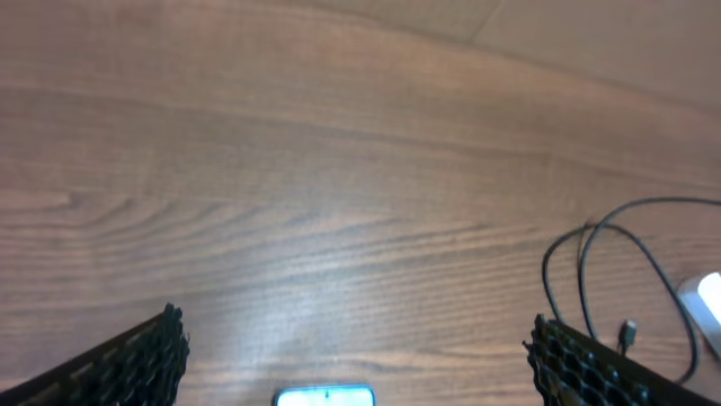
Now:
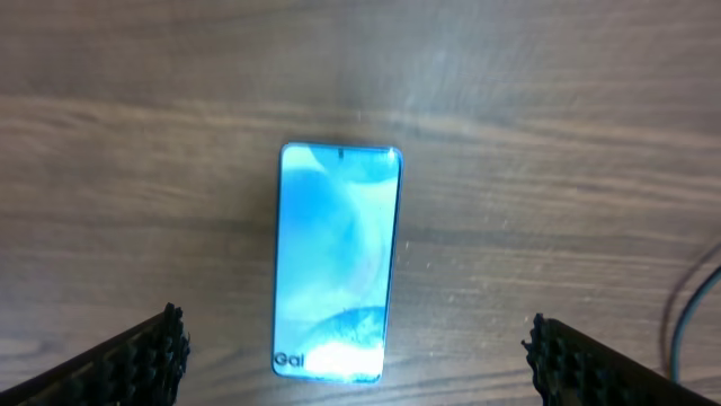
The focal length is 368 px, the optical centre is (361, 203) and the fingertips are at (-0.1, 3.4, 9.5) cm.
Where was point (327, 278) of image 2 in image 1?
out of view
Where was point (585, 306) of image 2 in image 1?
out of view
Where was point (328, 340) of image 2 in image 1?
out of view
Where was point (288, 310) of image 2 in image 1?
out of view
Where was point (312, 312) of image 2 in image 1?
out of view
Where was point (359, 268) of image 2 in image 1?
out of view
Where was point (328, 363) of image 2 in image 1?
out of view
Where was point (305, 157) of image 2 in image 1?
[299, 399]
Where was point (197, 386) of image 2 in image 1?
out of view
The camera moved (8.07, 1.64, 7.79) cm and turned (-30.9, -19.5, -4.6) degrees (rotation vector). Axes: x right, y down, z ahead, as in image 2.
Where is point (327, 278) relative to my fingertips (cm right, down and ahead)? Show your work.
In image 1: out of view, so can't triangulate
Depth ~ 23.2 cm
Right of the camera = (x - centre x) * depth / focal length = (327 - 361) * 23.2 / 368 = -2.1 cm
Down from the camera = (y - centre y) * depth / focal length = (278 - 203) * 23.2 / 368 = 4.7 cm
Offset = (right, down, depth) - fingertips = (-2.1, 4.7, 23.2) - (-0.1, 3.4, 9.5) = (-2.0, 1.3, 13.7) cm
If I closed now, would that point be between the fingertips? no
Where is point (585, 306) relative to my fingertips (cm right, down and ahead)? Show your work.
In image 1: out of view, so can't triangulate
Depth ~ 24.7 cm
Right of the camera ~ 15.2 cm
Down from the camera ~ 7.0 cm
Offset = (right, down, depth) - fingertips = (15.2, 7.0, 24.7) - (-0.1, 3.4, 9.5) = (15.3, 3.6, 15.2) cm
If I closed now, would that point be between the fingertips? no
